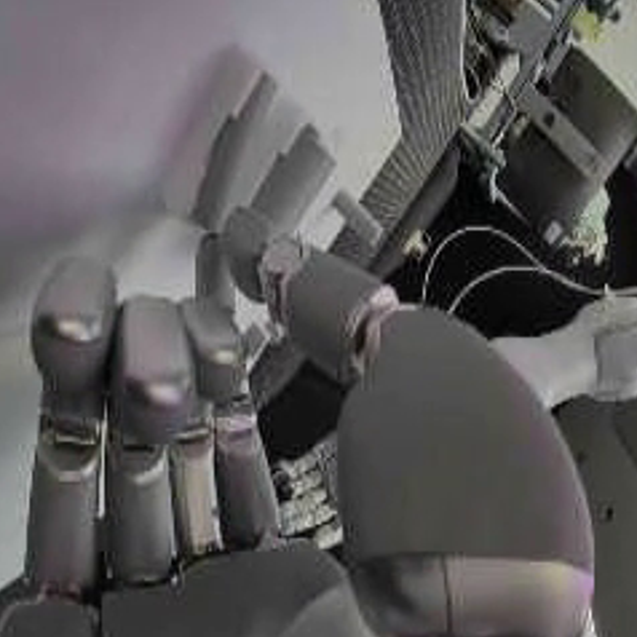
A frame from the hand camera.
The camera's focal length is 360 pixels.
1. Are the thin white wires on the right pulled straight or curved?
The thin white wires are curved.
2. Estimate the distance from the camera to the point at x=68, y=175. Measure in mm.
87 millimetres
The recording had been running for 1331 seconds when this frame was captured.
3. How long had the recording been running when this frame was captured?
1331 seconds
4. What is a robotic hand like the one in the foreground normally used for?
Gripping and handling objects
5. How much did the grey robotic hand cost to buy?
The photo can't tell us what the robotic hand cost.
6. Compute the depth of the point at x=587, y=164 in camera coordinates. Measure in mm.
970 millimetres
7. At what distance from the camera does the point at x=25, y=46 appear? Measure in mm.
55 millimetres
